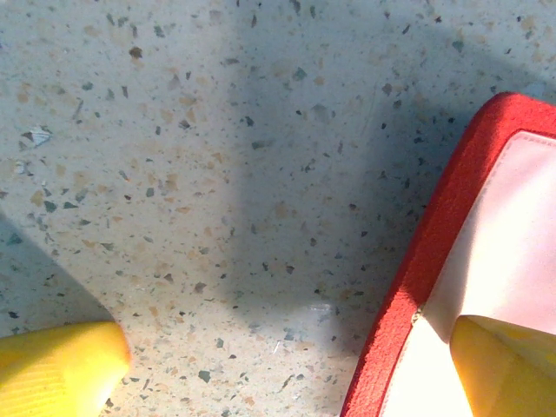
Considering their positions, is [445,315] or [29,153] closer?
[29,153]

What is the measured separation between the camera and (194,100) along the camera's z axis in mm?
76

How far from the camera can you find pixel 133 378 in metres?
0.094

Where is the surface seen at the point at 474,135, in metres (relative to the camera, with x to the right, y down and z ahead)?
(0.045, -0.017, 0.077)

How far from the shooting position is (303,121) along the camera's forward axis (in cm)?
8.0

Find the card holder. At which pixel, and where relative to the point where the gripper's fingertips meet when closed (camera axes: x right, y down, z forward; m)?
(439, 243), offset (0.038, -0.026, -0.011)

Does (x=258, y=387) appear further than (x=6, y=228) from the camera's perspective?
Yes

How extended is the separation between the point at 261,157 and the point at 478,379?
0.250 feet

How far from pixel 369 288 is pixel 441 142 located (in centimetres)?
4.4

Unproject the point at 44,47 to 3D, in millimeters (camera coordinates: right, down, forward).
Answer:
(-48, -33, 69)

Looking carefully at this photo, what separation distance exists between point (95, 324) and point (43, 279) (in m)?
0.017

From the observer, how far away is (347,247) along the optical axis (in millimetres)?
92

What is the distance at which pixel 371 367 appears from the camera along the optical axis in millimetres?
90

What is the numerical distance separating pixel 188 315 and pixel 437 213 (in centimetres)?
6.9

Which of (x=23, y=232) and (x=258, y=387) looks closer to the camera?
(x=23, y=232)

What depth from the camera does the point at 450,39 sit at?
3.14 inches

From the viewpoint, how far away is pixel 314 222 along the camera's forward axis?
8.8 centimetres

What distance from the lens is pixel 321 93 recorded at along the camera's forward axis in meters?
0.079
